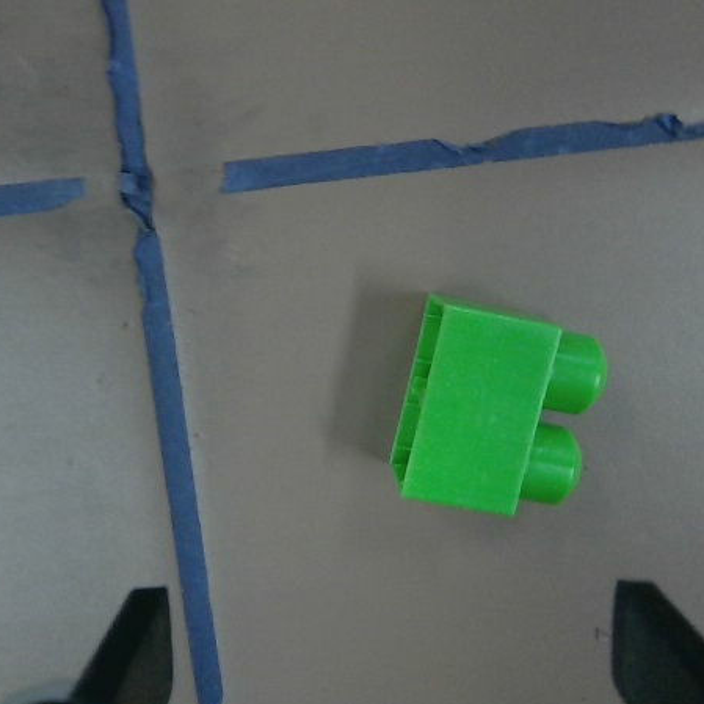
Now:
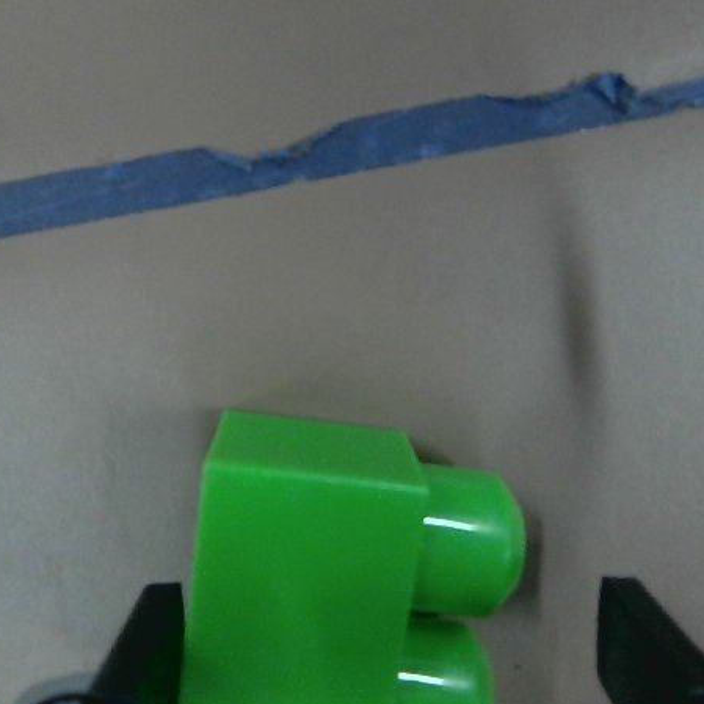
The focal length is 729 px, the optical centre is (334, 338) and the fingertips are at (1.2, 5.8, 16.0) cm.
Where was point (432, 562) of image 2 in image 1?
[556, 378]
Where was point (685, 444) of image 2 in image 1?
[697, 334]
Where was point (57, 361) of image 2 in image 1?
[338, 255]
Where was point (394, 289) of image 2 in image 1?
[536, 229]
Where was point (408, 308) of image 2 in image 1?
[543, 240]
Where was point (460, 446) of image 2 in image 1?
[565, 324]
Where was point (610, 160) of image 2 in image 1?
[665, 163]
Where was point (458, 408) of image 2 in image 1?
[567, 301]
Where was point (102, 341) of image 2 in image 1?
[365, 246]
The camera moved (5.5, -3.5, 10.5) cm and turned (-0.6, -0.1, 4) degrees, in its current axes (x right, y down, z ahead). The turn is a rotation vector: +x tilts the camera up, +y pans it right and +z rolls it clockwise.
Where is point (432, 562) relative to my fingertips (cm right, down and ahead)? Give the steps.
In image 1: (556, 378)
Lens distortion: small
With the camera's turn undone = (556, 378) rotated by (0.6, 0.1, -4) degrees = (559, 355)
Shift in y = 355 − 562 = -207 px
Pixels from centre = 355 − 338 = 17 px
Depth = (focal length × move down − pixels from centre × move ahead) / shift = (729 × (-3.5) − 17 × 10.5) / (-207) = (-2551.5 − 178.5) / (-207) = -2730 / (-207) = 13.2 cm
Right of the camera = (x − centre x) × depth / focal length = (432 − 334) × 13.2 / 729 = 1.8 cm
Down from the camera = (y − centre y) × depth / focal length = (562 − 338) × 13.2 / 729 = 4.1 cm
Offset = (right, down, depth) − fingertips = (1.8, 4.1, 13.2) − (1.2, 5.8, 16.0) = (0.6, -1.7, -2.8) cm
Between the fingers? no
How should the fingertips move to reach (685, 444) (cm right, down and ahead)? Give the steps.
In image 1: (697, 334)
Lens distortion: small
With the camera's turn undone = (697, 334) rotated by (0.6, 0.1, -4) degrees = (697, 301)
Shift in y = 301 − 444 = -143 px
Pixels from centre = 301 − 338 = -37 px
Depth = (focal length × move down − pixels from centre × move ahead) / shift = (729 × (-3.5) − (-37) × 10.5) / (-143) = (-2551.5 − (-388.5)) / (-143) = -2163 / (-143) = 15.1 cm
Right of the camera = (x − centre x) × depth / focal length = (685 − 334) × 15.1 / 729 = 7.3 cm
Down from the camera = (y − centre y) × depth / focal length = (444 − 338) × 15.1 / 729 = 2.2 cm
Offset = (right, down, depth) − fingertips = (7.3, 2.2, 15.1) − (1.2, 5.8, 16.0) = (6.1, -3.6, -0.9) cm
Between the fingers? no
